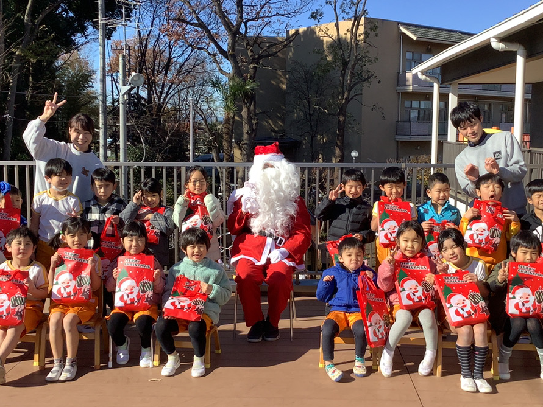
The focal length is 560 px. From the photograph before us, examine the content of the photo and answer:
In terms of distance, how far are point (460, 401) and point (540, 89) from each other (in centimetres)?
1111

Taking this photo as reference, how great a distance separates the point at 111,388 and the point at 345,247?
1771mm

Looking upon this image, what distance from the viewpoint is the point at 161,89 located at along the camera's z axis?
28.3 m

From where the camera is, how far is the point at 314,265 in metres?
6.02

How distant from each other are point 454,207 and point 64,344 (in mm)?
3117

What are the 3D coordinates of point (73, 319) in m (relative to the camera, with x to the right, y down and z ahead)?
(-1.31, 0.77, 3.70)

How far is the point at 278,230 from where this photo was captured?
4472mm

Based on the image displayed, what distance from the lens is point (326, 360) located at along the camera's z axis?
369 cm

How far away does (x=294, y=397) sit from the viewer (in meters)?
3.39

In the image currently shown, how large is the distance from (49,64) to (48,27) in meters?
1.55

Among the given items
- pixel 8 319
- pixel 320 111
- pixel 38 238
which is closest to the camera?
pixel 8 319

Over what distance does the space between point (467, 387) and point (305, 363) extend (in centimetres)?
108

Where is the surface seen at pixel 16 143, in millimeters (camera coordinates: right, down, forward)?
(-10595, -2482, 23131)

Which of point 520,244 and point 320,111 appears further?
point 320,111

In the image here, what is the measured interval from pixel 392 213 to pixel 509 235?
2.81 feet

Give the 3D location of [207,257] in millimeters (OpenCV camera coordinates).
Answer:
(-496, 416, 4333)

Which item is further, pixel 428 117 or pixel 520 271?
pixel 428 117

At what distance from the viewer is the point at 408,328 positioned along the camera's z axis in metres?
3.76

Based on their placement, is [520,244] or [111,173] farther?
[111,173]

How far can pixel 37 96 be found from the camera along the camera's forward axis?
2294 centimetres

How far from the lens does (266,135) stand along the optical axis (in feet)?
104

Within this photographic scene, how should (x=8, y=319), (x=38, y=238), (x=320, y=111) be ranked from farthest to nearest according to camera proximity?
1. (x=320, y=111)
2. (x=38, y=238)
3. (x=8, y=319)

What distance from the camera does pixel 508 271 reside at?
3661 millimetres
